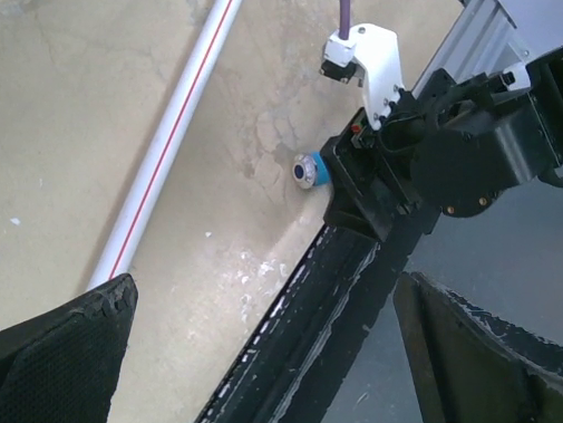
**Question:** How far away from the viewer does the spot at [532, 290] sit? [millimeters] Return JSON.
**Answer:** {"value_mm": 678}

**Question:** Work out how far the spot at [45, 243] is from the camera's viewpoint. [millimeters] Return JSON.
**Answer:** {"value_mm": 405}

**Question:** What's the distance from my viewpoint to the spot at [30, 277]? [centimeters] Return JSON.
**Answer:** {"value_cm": 39.6}

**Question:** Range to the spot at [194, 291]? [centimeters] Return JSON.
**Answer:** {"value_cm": 45.8}

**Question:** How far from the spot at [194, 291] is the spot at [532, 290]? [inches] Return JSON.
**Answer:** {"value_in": 19.6}

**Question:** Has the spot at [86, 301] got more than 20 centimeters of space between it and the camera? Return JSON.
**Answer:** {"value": false}

